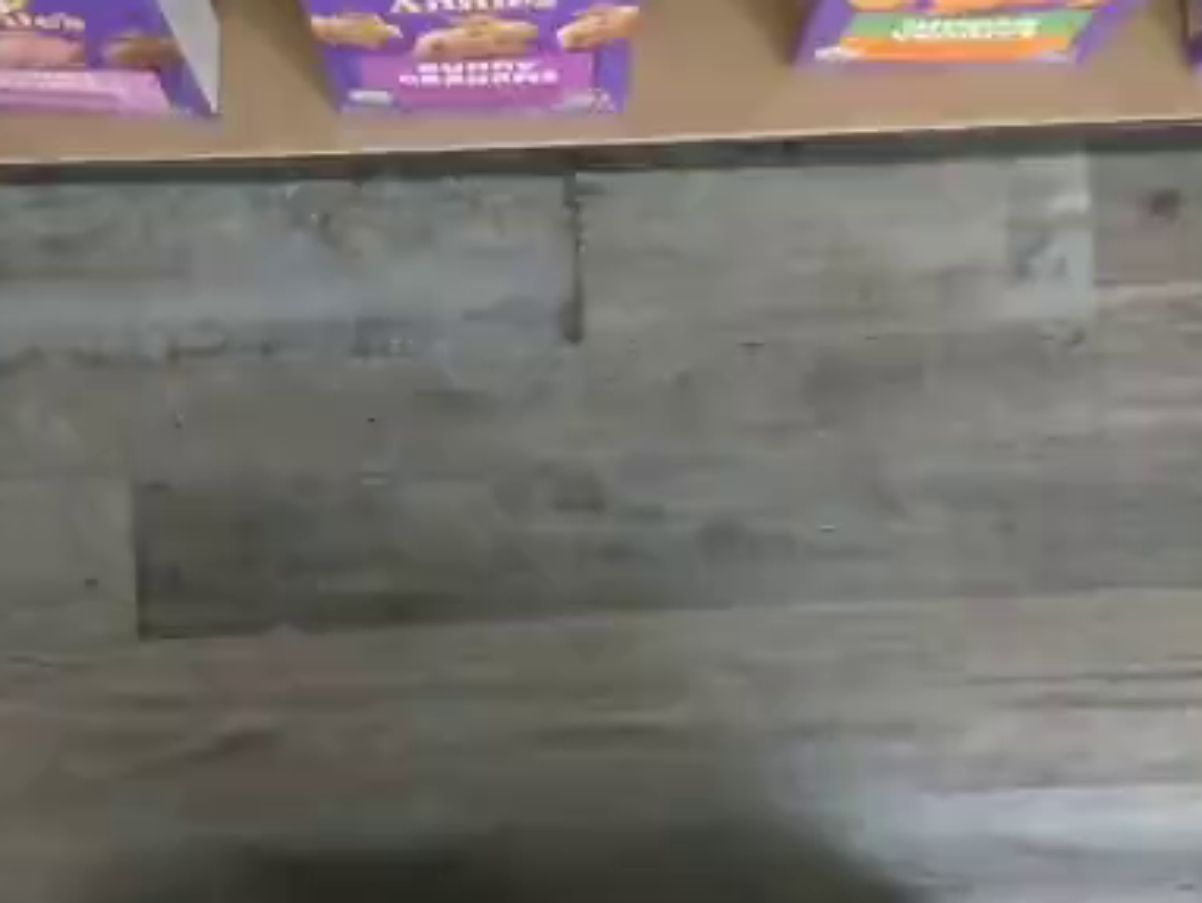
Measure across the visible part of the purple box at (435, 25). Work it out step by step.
Actual size ≈ 13.5 cm
Edge pixels: (313, 25), (634, 25)
Size in the image = 634 - 313 = 321 px
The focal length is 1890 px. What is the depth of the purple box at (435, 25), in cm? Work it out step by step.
Depth = focal length · actual size / size in the image = 1890 · 13.5 / 321 = 79.5 cm
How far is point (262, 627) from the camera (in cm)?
99.1
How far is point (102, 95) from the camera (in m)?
0.88
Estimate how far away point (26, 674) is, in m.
0.99
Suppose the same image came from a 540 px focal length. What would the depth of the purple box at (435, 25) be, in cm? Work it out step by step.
Depth = focal length · actual size / size in the image = 540 · 13.5 / 321 = 22.7 cm
